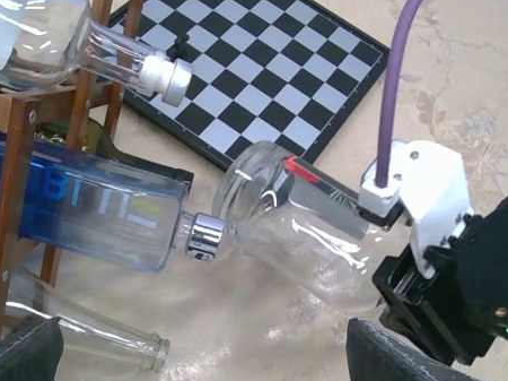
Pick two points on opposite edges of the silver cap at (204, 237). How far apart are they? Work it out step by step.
Actual span ≈ 3.2 cm
Edge pixels: (199, 259), (210, 216)
Apparent span = sqrt((210 - 199)^2 + (259 - 216)^2) = 44 px
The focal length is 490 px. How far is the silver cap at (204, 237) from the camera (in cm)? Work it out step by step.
Distance = focal length * actual span / apparent span = 490 * 3.2 / 44 = 35.6 cm
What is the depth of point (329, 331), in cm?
50.5
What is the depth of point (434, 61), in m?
0.707
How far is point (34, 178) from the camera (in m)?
0.327
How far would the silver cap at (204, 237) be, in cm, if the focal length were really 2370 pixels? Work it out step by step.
Distance = focal length * actual span / apparent span = 2370 * 3.2 / 44 = 172.4 cm
